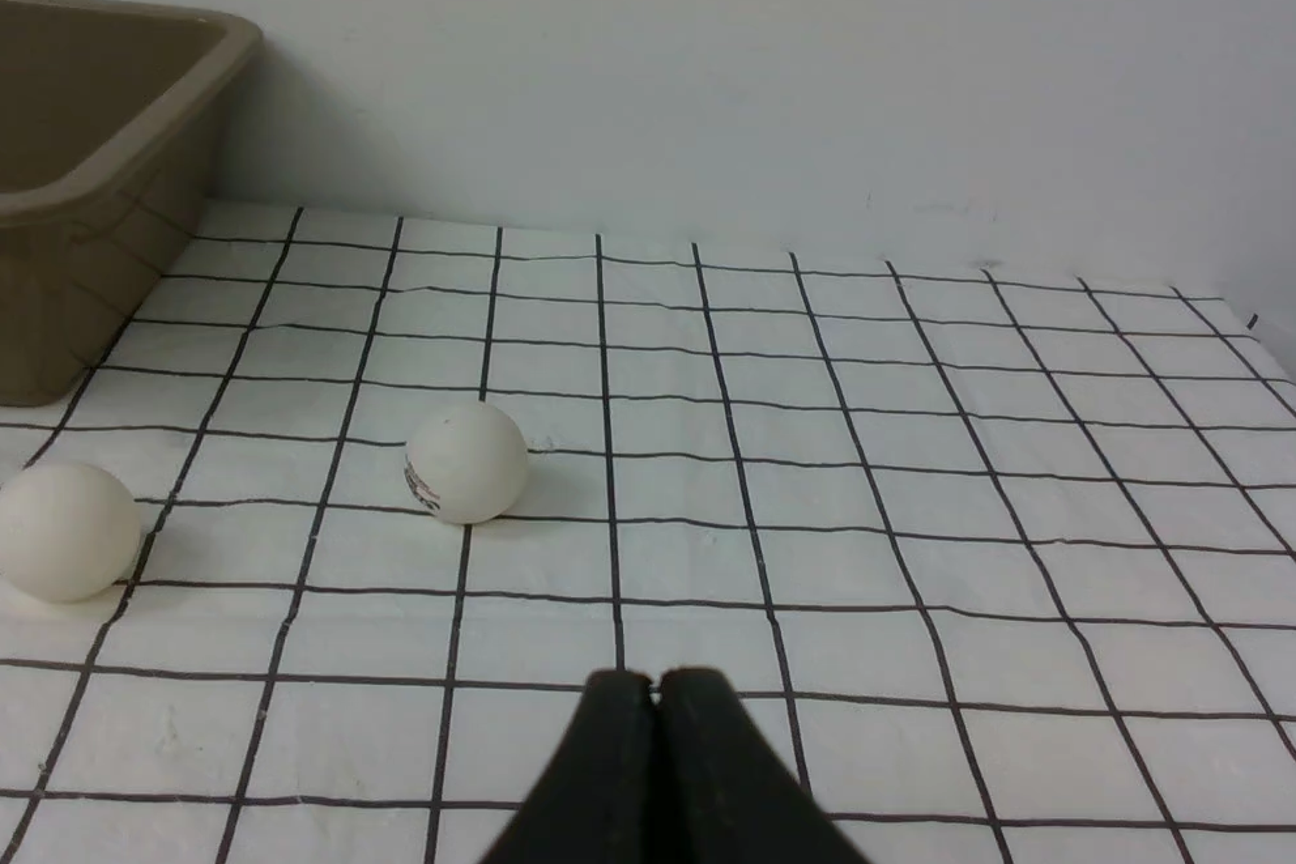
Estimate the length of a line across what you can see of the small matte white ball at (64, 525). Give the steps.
Real size ≈ 3.9 cm
Opposite edges: (64, 463), (64, 601)
Size in the image = 601 − 463 = 138 px
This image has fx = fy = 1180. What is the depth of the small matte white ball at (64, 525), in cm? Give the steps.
Distance = focal length × real size / size in the image = 1180 × 3.9 / 138 = 33.3 cm
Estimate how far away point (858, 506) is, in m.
0.416
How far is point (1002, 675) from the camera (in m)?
0.353
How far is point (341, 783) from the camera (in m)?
0.298
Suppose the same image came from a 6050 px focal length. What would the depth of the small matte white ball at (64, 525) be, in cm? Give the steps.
Distance = focal length × real size / size in the image = 6050 × 3.9 / 138 = 171.0 cm
